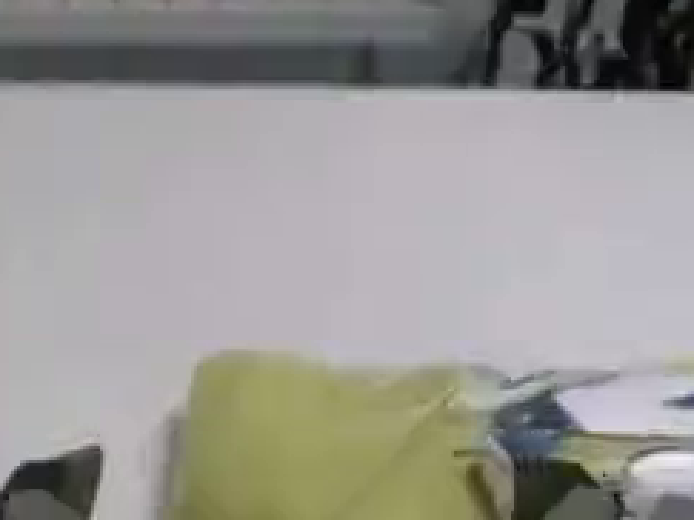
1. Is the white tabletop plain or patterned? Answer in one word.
plain
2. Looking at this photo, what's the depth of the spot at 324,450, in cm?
28.7
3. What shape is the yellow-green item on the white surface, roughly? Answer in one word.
rectangular
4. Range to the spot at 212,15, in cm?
102.1
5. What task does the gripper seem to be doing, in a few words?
handling a cloth-like item
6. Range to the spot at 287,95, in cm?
57.5
